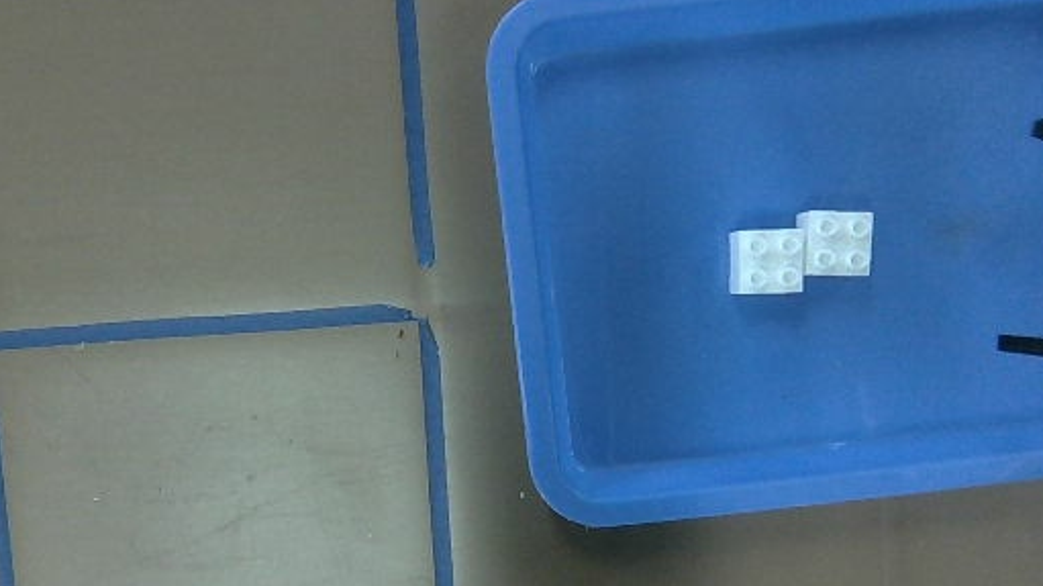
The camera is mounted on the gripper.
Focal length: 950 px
**How wide does the block at (764, 256) measure, in millimetres? Leave out the unit.**
36

**I'm wondering how far the blue tray at (678, 113) is from the block at (764, 256). I need it in millimetres. Leave out the unit.**
87

